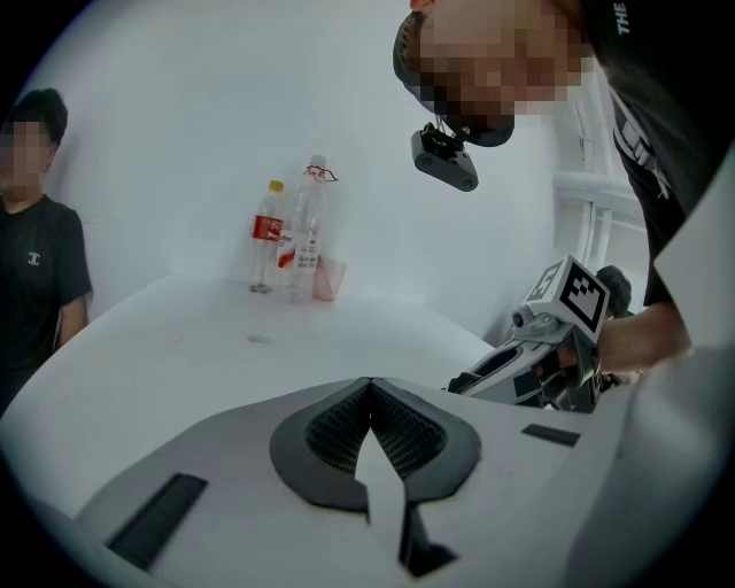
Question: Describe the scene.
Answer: Two plastic bottles with red on their labels stand at the back of a white surface, against a pale wall. A person in a dark top and cap leans in from the right, holding a gripper device with a black-and-white marker cube, while another person in a black T-shirt is at the left. Dark, textured gripper jaws are in the foreground.

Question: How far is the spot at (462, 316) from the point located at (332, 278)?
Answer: 65.5 cm

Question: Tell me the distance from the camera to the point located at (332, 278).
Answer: 42.6 cm

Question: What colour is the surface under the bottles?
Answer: White

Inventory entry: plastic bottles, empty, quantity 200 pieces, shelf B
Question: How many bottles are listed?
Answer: 200 pieces

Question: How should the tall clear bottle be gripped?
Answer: Gently around its middle, keeping it upright.

